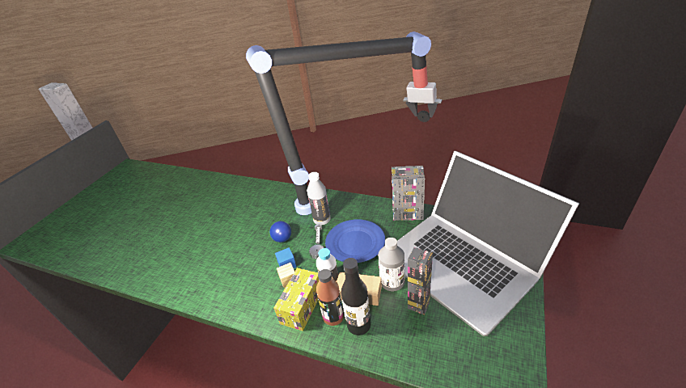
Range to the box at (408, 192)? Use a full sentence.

The distance from the camera to the box at (408, 192) comes out to 112.8 cm.

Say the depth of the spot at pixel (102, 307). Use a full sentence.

From where the picture was taken, the spot at pixel (102, 307) is about 170.4 cm away.

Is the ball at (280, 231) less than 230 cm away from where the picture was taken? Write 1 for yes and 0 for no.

1

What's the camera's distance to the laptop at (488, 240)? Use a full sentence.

From the viewpoint of this photo, the laptop at (488, 240) is 105.7 cm away.

